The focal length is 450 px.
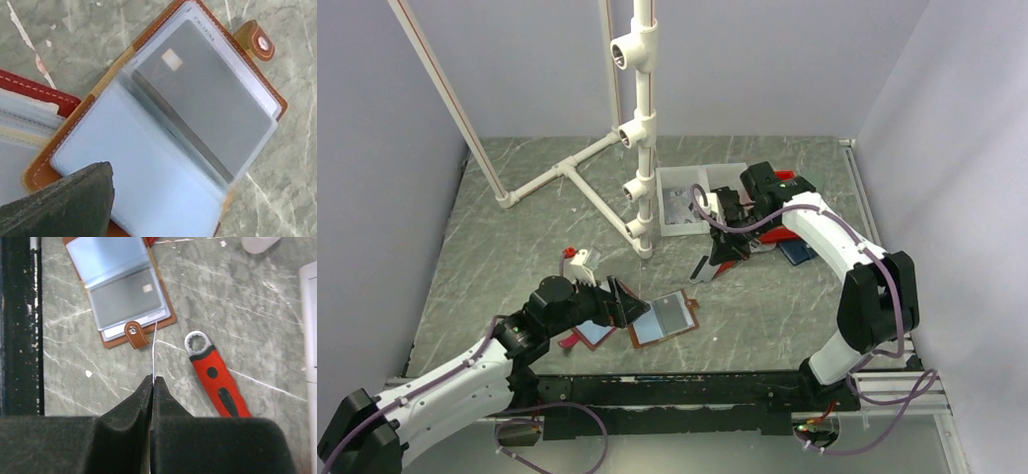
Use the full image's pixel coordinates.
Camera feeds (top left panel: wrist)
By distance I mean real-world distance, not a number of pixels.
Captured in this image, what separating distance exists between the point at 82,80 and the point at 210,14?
9.4 cm

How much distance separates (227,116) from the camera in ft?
0.871

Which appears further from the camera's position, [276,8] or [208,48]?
[276,8]

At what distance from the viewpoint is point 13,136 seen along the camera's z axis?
20.4cm

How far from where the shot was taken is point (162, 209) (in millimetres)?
227

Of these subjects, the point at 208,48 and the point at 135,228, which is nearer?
the point at 135,228

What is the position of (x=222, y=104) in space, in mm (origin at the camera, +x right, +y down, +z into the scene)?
(38, -9, 265)

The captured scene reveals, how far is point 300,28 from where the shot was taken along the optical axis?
0.331 m

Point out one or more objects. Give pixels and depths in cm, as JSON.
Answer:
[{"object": "grey card", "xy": [205, 93], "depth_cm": 26.1}]

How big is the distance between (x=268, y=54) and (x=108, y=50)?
9.4cm

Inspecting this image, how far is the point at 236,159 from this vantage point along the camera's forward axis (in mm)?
265

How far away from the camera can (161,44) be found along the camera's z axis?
0.840 ft

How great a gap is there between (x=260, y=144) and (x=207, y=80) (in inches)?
2.13

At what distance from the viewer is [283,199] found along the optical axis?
29.5 centimetres

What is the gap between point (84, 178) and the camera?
135 mm

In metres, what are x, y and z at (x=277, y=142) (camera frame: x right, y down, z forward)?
(0.082, 0.016, 0.301)

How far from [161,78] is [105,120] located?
0.144 ft

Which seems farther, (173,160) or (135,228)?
(173,160)
